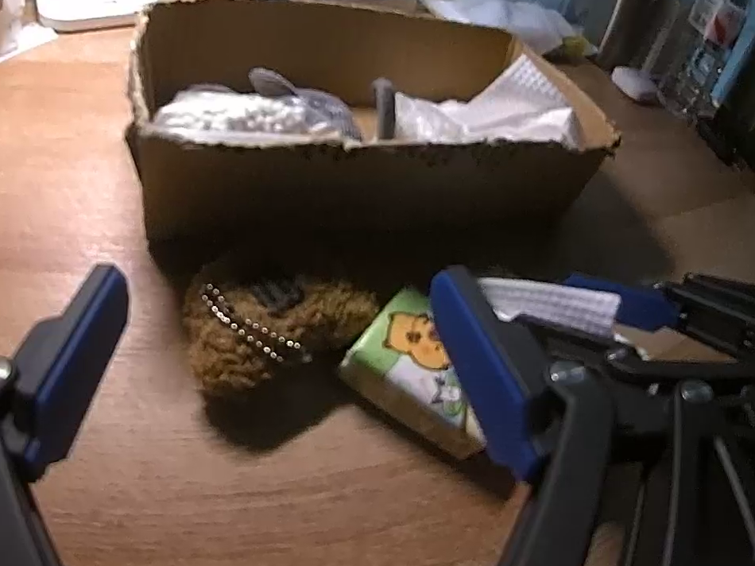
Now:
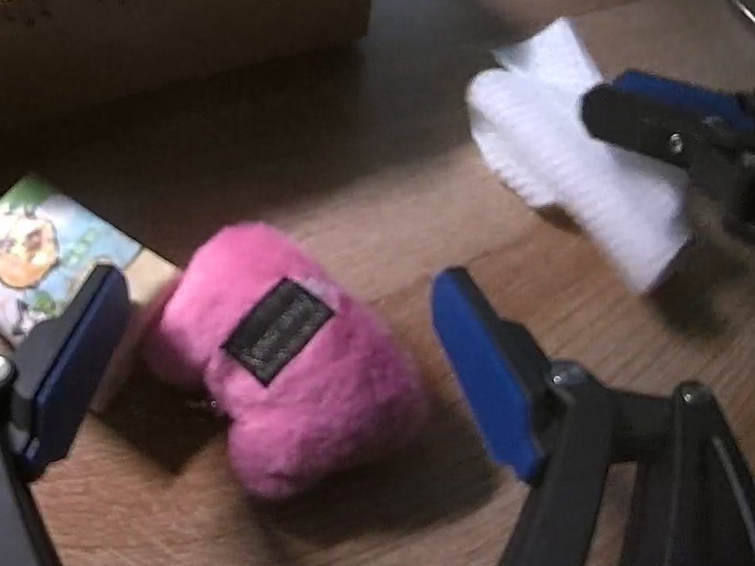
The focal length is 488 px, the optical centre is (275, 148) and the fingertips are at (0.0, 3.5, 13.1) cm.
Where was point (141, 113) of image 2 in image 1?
[434, 240]
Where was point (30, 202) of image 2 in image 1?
[421, 305]
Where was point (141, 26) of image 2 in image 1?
[480, 184]
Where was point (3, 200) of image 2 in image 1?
[397, 300]
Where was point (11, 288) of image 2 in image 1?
[428, 369]
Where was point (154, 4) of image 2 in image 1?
[496, 174]
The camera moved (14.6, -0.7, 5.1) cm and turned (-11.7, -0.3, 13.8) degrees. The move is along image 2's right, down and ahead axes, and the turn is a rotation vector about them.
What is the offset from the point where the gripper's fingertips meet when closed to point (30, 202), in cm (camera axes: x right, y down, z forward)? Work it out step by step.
Match in image 1: (421, 305)
Lens distortion: too large to triangulate
Depth ≈ 13.9 cm
Right of the camera ≈ -7.7 cm
Down from the camera ≈ 1.7 cm
From the fingertips = (right, down, depth) - fingertips = (-7.7, 1.7, 13.9) - (0.0, 3.5, 13.1) = (-7.7, -1.8, 0.8) cm
Between the fingers? no
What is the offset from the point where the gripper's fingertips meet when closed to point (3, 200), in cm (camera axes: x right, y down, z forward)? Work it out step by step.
Match in image 1: (397, 300)
Lens distortion: too large to triangulate
Depth ≈ 13.9 cm
Right of the camera ≈ -8.7 cm
Down from the camera ≈ 1.7 cm
From the fingertips = (right, down, depth) - fingertips = (-8.7, 1.7, 13.9) - (0.0, 3.5, 13.1) = (-8.7, -1.8, 0.8) cm
Between the fingers? no
